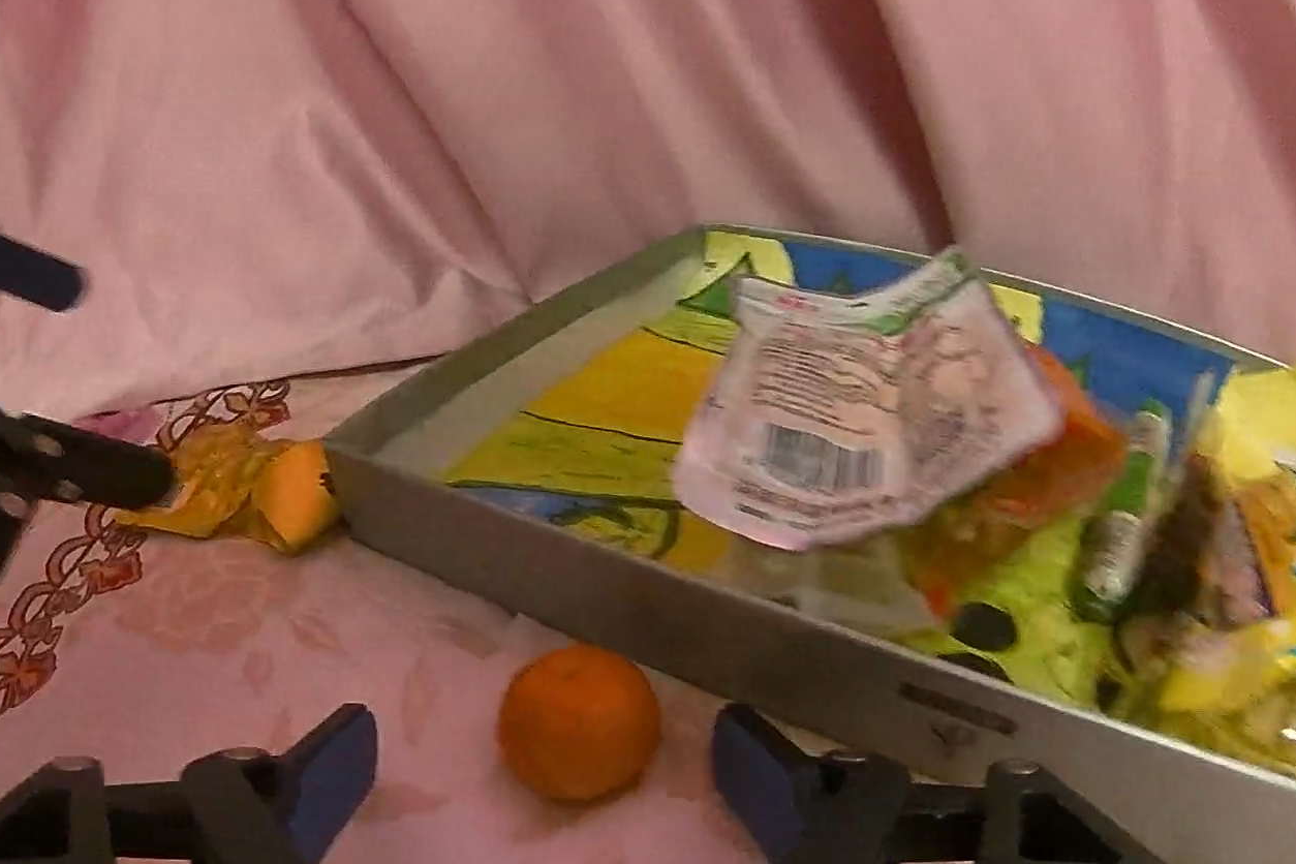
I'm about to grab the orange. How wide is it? 33 millimeters
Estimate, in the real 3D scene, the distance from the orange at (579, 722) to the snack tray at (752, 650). 38 millimeters
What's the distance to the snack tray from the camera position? 151 millimeters
